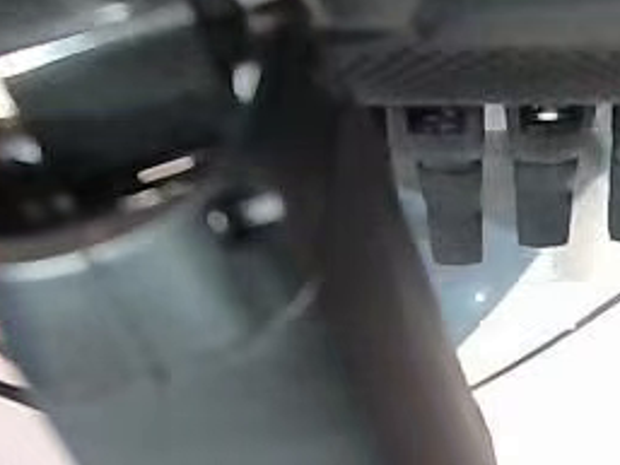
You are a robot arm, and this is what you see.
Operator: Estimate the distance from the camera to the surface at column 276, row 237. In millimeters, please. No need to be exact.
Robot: 54 millimetres
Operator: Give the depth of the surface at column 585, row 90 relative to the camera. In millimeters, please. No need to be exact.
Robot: 72 millimetres
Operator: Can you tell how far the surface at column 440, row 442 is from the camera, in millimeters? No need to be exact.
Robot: 67 millimetres
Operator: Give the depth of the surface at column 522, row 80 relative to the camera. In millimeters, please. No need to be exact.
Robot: 72 millimetres
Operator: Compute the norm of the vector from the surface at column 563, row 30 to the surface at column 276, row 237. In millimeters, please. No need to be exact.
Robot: 30 millimetres
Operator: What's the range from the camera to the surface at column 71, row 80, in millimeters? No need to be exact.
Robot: 64 millimetres
